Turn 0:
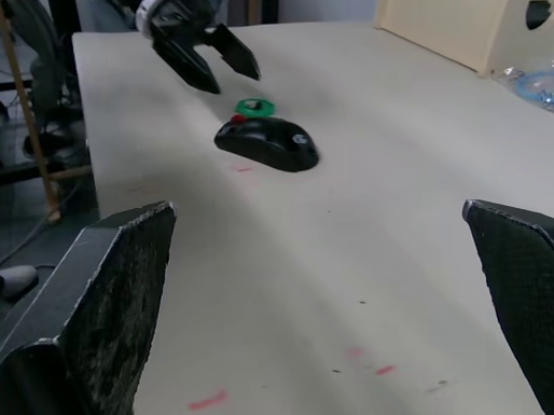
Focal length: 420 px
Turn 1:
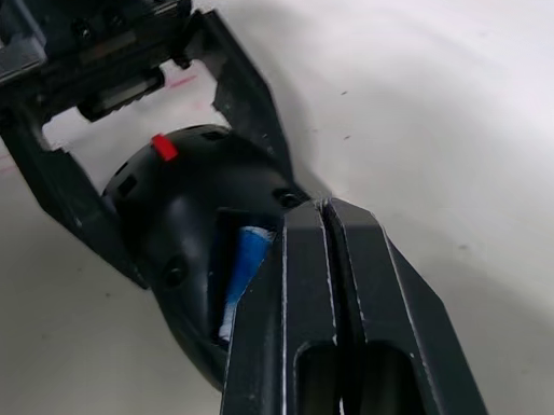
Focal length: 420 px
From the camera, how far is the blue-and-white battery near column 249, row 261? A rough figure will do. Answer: About 5 in
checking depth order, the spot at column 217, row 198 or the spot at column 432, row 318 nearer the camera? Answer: The spot at column 432, row 318
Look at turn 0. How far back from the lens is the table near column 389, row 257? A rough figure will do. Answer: About 12 in
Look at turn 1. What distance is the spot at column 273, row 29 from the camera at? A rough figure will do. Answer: About 9 in
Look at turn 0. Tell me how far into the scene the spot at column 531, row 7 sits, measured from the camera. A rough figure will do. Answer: About 23 in
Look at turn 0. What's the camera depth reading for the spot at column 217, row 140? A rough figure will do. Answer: About 17 in
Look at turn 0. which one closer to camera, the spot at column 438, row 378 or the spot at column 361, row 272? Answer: The spot at column 438, row 378
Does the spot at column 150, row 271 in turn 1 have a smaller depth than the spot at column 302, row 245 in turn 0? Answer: Yes
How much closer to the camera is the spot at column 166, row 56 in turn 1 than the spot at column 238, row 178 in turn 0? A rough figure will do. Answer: 8 in
